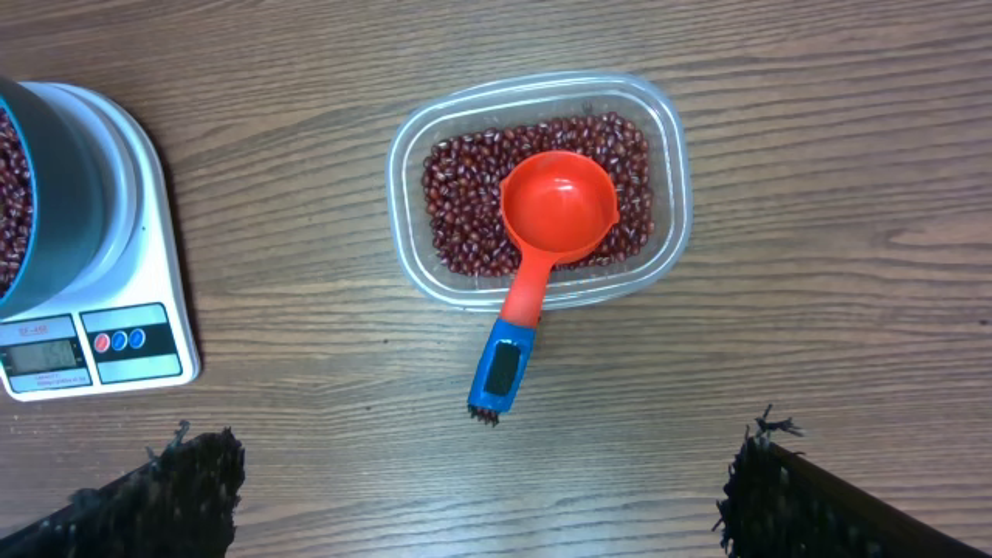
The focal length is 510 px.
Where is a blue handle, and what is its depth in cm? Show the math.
Position in the image: (504, 358)
Edge pixels: (488, 408), (515, 325)
Size in pixels = √((515 - 488)² + (408 - 325)²) = 87 px
Actual size ≈ 4.4 cm
Distance from the camera = focal length · actual size / size in pixels = 510 · 4.4 / 87 = 25.8 cm
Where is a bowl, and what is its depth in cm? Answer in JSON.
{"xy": [518, 101], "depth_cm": 27.1}
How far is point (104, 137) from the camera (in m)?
0.33
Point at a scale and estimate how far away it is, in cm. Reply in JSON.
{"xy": [101, 341], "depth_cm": 36.1}
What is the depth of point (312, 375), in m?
0.36
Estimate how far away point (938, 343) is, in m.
0.32
